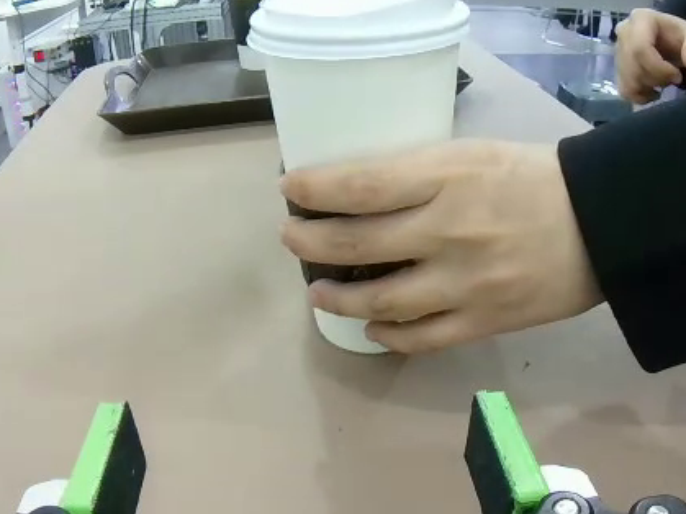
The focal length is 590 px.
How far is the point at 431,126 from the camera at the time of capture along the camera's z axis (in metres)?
0.229

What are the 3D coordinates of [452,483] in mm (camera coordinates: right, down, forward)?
(43, 92, 224)

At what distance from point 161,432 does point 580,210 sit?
0.202m

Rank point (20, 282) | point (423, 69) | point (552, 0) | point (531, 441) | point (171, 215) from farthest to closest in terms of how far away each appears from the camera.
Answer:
point (552, 0)
point (171, 215)
point (20, 282)
point (531, 441)
point (423, 69)

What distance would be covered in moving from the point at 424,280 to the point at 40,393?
20.1cm

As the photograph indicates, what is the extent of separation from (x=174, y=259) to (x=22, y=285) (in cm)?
10.6

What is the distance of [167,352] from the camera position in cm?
29.7

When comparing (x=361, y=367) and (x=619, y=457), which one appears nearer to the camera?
(x=619, y=457)

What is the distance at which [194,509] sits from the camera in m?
0.218

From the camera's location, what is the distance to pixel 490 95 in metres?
0.621

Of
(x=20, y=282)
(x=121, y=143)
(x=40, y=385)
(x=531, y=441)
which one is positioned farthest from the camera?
(x=121, y=143)

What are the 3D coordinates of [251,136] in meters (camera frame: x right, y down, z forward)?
(-0.086, -0.112, 0.542)

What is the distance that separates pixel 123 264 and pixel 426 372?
8.24 inches

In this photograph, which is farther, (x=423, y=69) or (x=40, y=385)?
(x=40, y=385)

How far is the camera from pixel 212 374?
0.933 feet

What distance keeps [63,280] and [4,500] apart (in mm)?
170

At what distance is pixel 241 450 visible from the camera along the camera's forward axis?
24.4 centimetres

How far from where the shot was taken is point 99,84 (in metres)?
0.740

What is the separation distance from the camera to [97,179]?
481mm

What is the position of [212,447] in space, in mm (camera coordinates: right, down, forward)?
(-57, 83, 246)

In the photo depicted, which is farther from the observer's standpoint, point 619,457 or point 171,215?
point 171,215

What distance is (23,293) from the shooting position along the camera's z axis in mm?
344

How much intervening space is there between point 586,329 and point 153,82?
2.020ft
